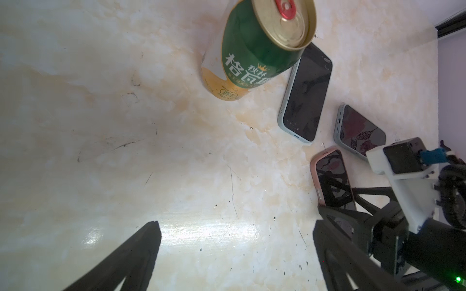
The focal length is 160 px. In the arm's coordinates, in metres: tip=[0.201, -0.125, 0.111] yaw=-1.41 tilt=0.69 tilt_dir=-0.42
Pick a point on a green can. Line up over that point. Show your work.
Green can: at (254, 50)
Where the gripper would land: (197, 194)
Offset right in the picture ≈ 0.014 m
Offset up in the picture ≈ 0.106 m
Picture right, in the arm's axes = (cos(yaw), sin(yaw)) = (cos(-1.41), sin(-1.41)) = (0.160, -0.987)
Picture up, in the arm's axes = (-sin(yaw), cos(yaw)) = (0.987, 0.160)
Move = offset right · picture right + offset up · picture up = 0.014 · (0.160, -0.987) + 0.106 · (0.987, 0.160) = (0.107, 0.003) m
New position = tip + move = (0.201, -0.125) + (0.107, 0.003) = (0.308, -0.122) m
Length of the move = √(0.107² + 0.003²) = 0.107 m
Lined up before moving (within 0.02 m)? 0.107 ≥ 0.02, so no
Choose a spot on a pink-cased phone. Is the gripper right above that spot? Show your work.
Pink-cased phone: at (330, 173)
Where the gripper would land: (197, 194)
Offset right in the picture ≈ 0.218 m
Offset up in the picture ≈ 0.011 m
Picture right, in the arm's axes = (cos(yaw), sin(yaw)) = (cos(-1.41), sin(-1.41)) = (0.160, -0.987)
Picture up, in the arm's axes = (-sin(yaw), cos(yaw)) = (0.987, 0.160)
Move = offset right · picture right + offset up · picture up = 0.218 · (0.160, -0.987) + 0.011 · (0.987, 0.160) = (0.046, -0.213) m
New position = tip + move = (0.201, -0.125) + (0.046, -0.213) = (0.247, -0.338) m
Length of the move = √(0.046² + (-0.213)²) = 0.218 m
Lined up (within 0.02 m)? 0.218 ≥ 0.02, so no
